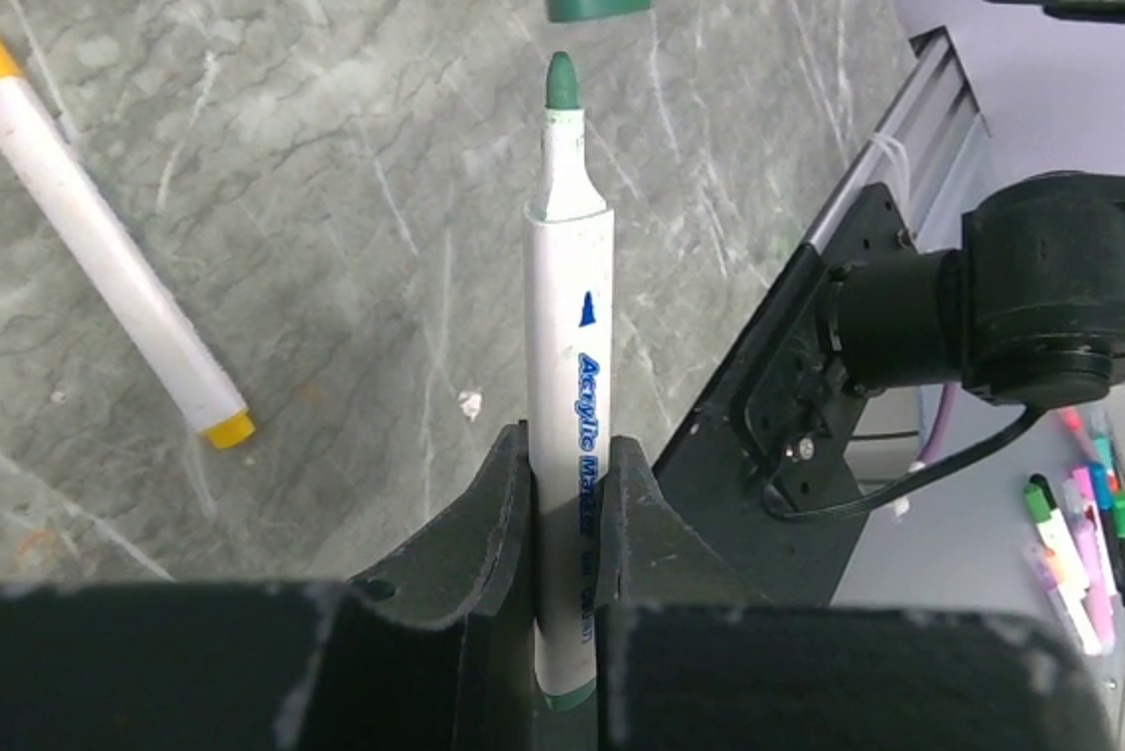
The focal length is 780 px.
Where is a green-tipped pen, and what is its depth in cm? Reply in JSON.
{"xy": [573, 323], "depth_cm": 10.5}
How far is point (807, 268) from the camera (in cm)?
38.8
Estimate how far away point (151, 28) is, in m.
0.194
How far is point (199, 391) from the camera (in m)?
0.184
